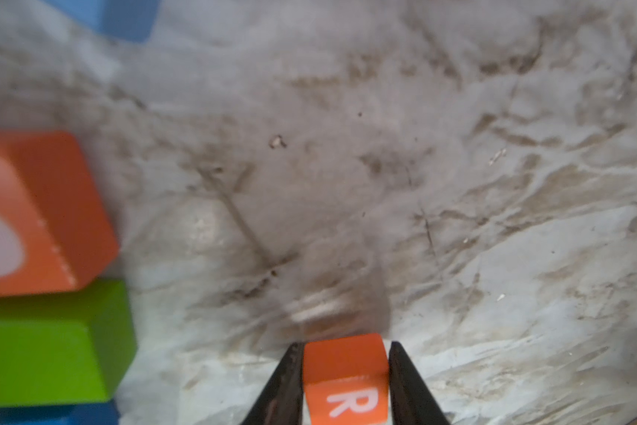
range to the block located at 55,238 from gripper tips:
87mm
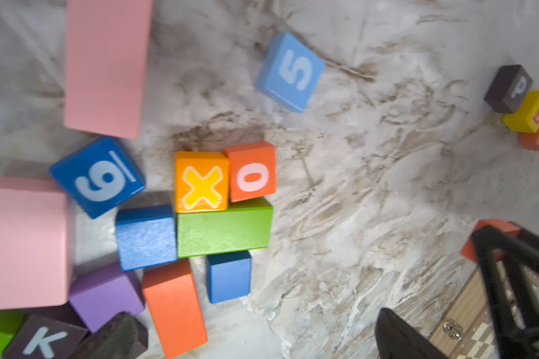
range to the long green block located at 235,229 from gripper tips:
62mm
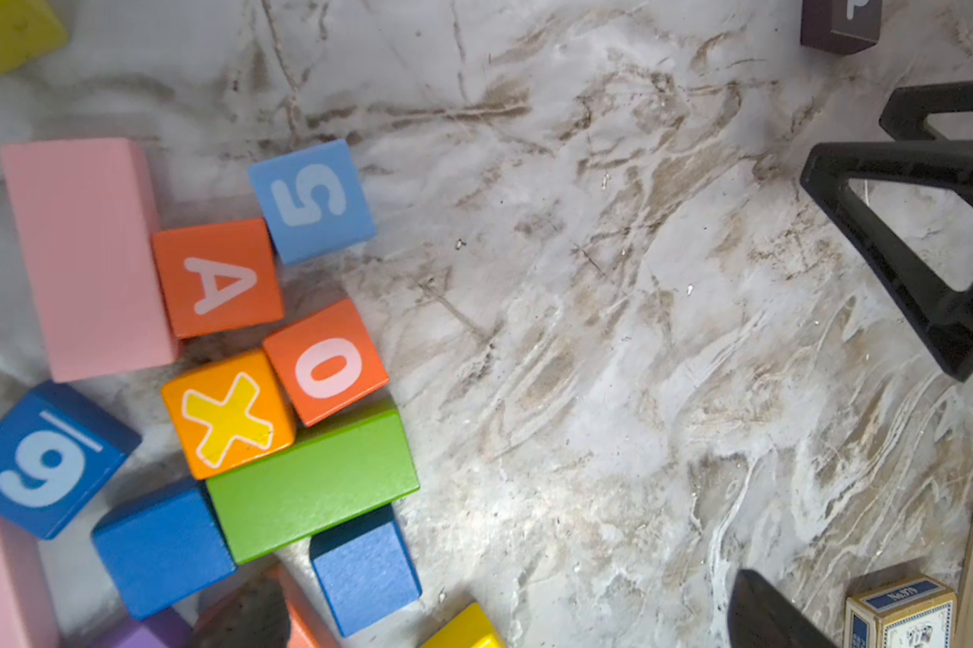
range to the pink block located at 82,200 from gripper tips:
144mm
